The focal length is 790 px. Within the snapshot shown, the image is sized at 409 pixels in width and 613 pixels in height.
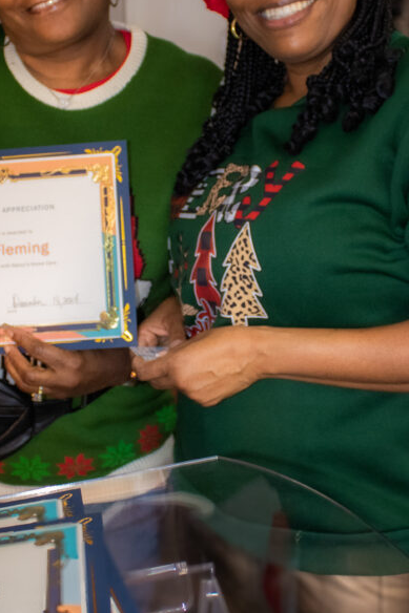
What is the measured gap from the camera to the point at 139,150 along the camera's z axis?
1453 millimetres

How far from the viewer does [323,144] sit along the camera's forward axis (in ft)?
3.87

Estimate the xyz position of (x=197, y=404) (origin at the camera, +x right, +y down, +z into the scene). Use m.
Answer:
(-0.01, 0.16, 1.33)

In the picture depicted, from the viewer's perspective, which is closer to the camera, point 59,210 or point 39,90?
point 59,210

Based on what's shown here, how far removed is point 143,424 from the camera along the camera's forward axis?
1.53 m

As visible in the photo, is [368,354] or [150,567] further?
[368,354]

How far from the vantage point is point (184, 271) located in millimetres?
1322

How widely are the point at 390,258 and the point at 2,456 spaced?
0.76m

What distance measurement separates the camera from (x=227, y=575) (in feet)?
2.95

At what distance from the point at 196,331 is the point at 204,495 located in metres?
0.35

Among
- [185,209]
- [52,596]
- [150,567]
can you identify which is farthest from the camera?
[185,209]

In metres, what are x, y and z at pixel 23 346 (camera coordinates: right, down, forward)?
(-0.28, 0.06, 1.24)

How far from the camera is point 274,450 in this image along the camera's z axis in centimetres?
120

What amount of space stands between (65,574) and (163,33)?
2803mm

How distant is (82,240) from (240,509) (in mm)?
479

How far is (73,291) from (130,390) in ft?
1.01

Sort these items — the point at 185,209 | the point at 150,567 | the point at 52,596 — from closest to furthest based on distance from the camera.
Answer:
1. the point at 52,596
2. the point at 150,567
3. the point at 185,209

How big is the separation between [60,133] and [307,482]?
753mm

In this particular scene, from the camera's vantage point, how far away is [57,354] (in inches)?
48.6

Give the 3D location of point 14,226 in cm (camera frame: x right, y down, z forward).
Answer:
(-30, -13, 124)

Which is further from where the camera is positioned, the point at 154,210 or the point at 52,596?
the point at 154,210

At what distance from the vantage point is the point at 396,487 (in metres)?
1.17

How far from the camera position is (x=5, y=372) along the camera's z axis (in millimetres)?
1408
